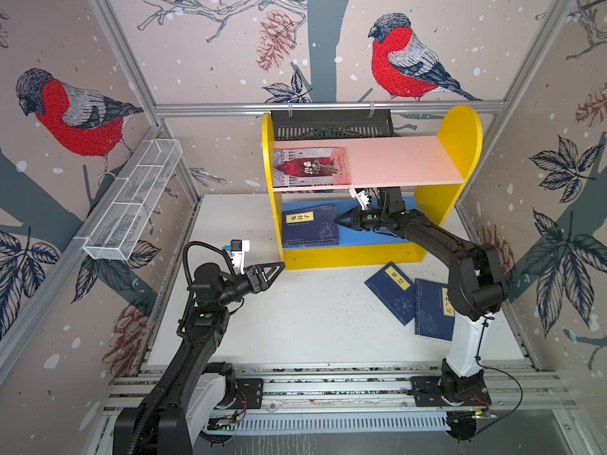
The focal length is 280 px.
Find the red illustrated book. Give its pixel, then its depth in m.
(317, 165), 0.724 m
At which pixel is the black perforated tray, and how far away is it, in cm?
(359, 124), 95.7 cm
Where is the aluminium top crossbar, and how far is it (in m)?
(467, 107), 0.678 m
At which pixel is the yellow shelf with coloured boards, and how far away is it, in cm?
(432, 173), 72.1 cm
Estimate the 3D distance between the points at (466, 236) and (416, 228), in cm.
54.1
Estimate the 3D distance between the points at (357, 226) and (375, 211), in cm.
7.1
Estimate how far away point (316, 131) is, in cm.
106.6
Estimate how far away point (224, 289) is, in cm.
67.0
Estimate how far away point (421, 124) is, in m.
1.01
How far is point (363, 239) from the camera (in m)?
0.89
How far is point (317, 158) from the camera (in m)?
0.74
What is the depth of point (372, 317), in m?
0.88
